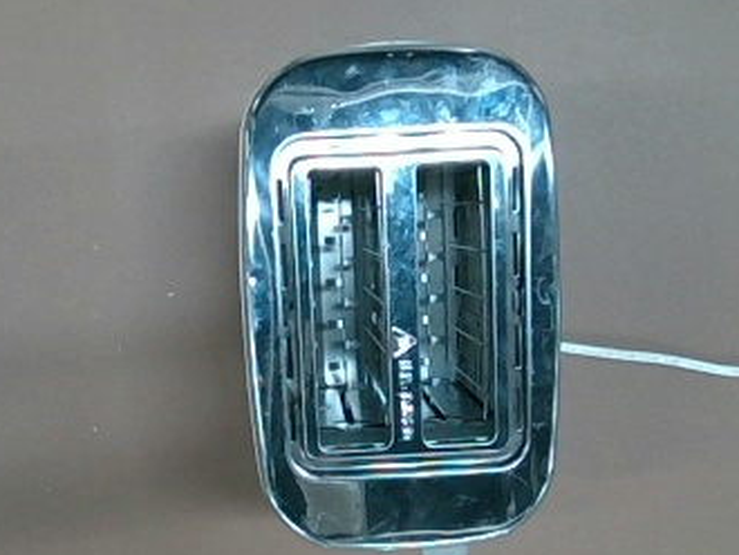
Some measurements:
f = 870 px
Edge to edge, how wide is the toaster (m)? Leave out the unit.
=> 0.15
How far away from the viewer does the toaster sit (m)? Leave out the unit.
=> 0.42
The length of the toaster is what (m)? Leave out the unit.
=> 0.24
